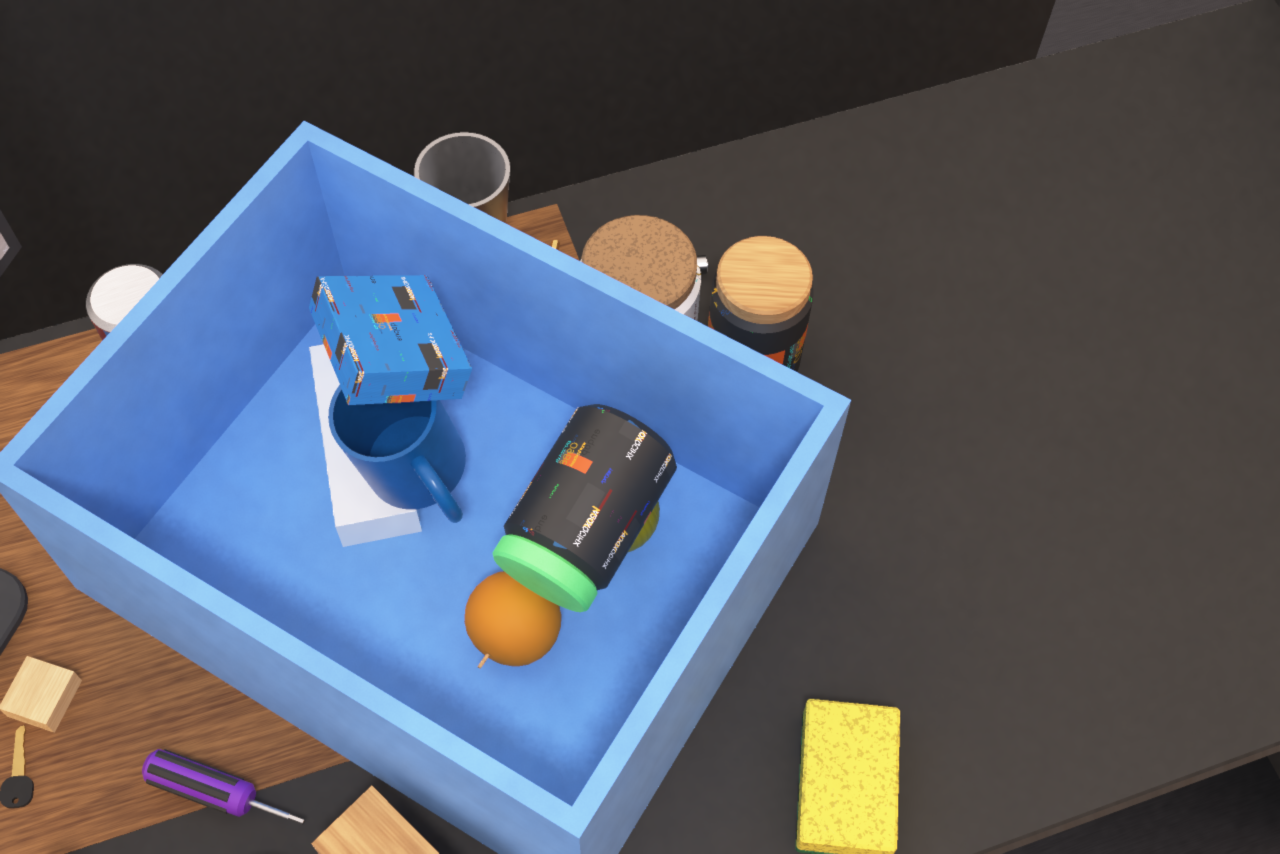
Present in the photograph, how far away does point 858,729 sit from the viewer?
37.57 inches

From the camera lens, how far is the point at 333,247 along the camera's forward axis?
109.1 cm

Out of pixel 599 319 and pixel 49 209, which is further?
pixel 49 209

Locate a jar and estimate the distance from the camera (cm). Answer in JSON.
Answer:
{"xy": [763, 298], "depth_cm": 101.0}

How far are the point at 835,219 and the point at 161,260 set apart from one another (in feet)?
2.38

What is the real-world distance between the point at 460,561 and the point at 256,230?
25.4 cm

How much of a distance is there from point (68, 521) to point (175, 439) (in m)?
0.17

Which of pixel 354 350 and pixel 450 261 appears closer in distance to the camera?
pixel 354 350

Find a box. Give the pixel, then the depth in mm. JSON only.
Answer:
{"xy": [389, 339], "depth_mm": 922}

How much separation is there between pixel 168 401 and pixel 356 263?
0.18m

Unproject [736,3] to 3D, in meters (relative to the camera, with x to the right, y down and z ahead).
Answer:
(0.094, -0.414, 1.505)

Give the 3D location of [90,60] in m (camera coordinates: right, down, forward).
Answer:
(-0.461, -0.308, 1.291)

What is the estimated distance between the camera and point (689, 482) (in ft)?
3.49

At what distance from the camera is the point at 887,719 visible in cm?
95.8

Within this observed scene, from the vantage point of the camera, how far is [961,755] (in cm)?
97.6

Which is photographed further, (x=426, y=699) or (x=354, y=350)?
(x=426, y=699)

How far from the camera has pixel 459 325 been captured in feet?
3.56

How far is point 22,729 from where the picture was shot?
0.97 meters

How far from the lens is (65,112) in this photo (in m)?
1.33
